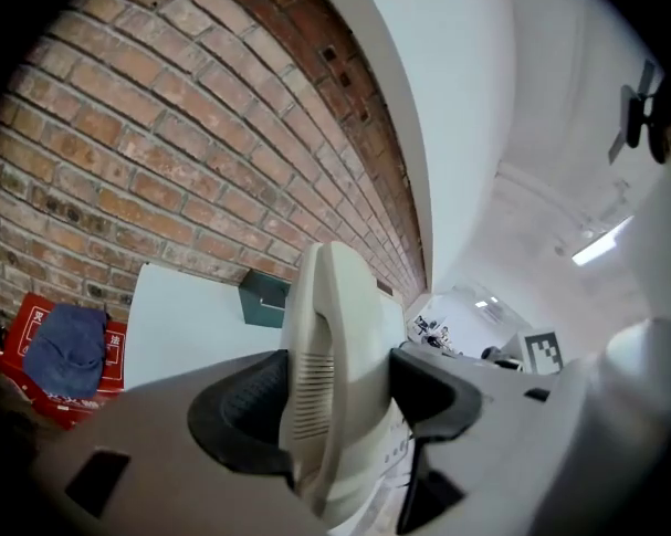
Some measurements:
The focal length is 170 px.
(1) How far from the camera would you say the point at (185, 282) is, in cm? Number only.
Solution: 32.8
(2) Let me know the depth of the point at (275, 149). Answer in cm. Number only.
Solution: 32.6
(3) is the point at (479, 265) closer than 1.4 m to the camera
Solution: no
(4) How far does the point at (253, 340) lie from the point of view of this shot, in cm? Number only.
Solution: 35.3
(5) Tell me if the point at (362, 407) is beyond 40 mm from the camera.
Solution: yes
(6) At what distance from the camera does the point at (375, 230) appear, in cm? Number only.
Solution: 75.9
